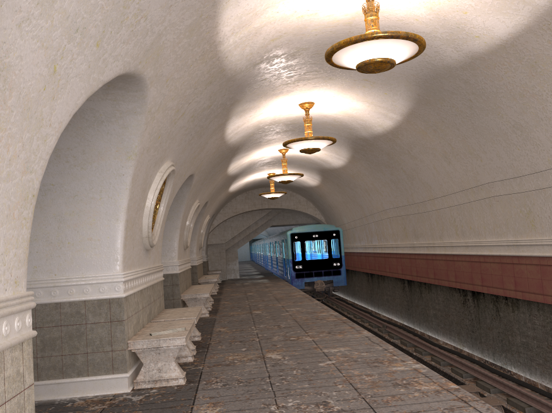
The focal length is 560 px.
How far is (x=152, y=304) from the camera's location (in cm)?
790

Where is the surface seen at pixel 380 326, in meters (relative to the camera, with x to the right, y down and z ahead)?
(2.76, 3.18, 14.82)

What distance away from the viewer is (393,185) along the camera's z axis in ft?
44.8

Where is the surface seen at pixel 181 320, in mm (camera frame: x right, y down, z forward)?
(-1239, 1499, 7356)

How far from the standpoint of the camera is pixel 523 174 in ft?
26.4

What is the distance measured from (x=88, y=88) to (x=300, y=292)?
1325cm

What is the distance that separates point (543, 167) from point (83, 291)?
6.01 m

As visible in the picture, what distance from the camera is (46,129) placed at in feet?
10.5

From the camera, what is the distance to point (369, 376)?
5.71 metres

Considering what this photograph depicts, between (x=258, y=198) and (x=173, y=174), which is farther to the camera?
(x=258, y=198)

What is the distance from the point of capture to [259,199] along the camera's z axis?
2471cm

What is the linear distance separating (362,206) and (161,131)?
39.3ft

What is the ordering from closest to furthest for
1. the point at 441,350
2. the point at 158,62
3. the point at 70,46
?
the point at 70,46, the point at 158,62, the point at 441,350

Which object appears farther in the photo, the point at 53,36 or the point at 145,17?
the point at 145,17

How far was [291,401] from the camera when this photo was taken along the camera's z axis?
4.98 meters

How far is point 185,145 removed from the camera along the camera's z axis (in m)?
8.11

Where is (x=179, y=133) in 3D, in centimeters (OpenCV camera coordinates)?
(-124, -94, 722)

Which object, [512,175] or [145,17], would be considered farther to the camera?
[512,175]

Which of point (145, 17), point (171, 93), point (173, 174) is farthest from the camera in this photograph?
point (173, 174)

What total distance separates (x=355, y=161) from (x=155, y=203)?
8309 millimetres

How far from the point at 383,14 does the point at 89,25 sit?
4.21 m

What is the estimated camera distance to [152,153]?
634 cm

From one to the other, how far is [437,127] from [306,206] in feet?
50.9
